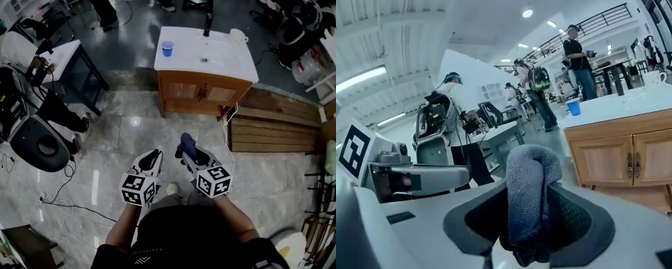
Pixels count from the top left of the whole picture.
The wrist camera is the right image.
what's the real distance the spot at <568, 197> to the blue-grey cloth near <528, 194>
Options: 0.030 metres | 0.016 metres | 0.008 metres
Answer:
0.030 metres
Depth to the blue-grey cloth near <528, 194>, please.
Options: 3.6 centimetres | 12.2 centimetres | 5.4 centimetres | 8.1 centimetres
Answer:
8.1 centimetres
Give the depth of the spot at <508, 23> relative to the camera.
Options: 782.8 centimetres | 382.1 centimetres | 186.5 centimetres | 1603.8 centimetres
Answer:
382.1 centimetres
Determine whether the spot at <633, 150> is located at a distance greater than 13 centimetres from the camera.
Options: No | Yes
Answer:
Yes
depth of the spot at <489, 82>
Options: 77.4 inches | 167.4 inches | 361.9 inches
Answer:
167.4 inches
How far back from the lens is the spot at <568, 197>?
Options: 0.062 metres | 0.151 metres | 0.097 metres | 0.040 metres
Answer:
0.062 metres
